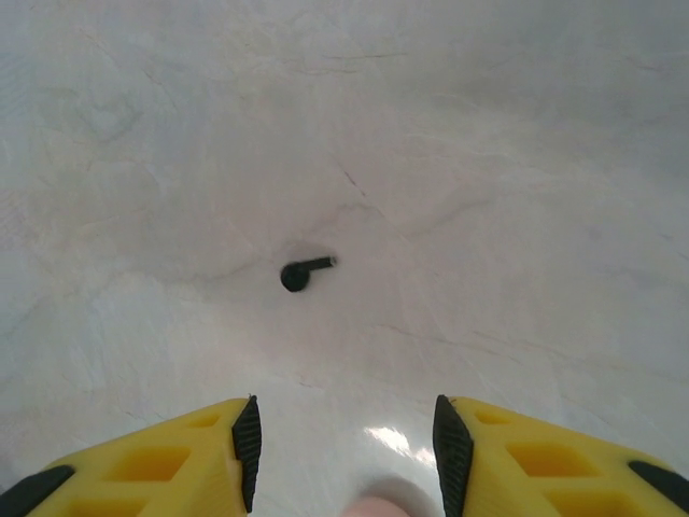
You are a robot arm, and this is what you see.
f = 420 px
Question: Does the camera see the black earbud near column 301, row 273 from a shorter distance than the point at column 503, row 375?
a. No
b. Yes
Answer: a

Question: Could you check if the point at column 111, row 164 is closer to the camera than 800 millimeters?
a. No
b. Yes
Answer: b

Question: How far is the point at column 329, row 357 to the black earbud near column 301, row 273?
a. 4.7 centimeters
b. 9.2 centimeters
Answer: a

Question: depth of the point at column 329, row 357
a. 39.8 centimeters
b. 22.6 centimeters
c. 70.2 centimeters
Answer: b

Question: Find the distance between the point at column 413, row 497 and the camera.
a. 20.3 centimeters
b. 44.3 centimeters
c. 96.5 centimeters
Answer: a

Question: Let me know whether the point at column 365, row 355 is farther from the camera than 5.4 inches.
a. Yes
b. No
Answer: a

